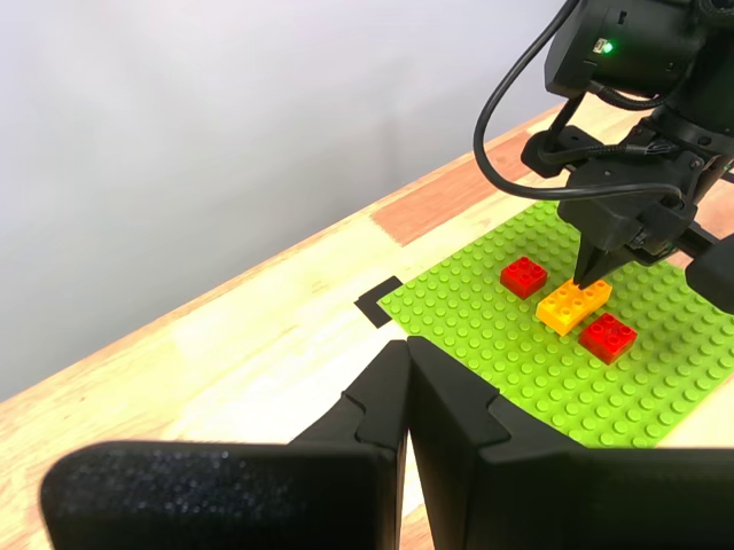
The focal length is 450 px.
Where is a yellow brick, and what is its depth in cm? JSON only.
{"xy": [569, 304], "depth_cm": 41.1}
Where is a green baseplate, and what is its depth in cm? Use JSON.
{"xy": [625, 403], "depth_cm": 36.3}
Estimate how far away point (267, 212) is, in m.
1.135
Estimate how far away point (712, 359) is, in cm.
37.9
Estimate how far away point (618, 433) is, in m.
0.347
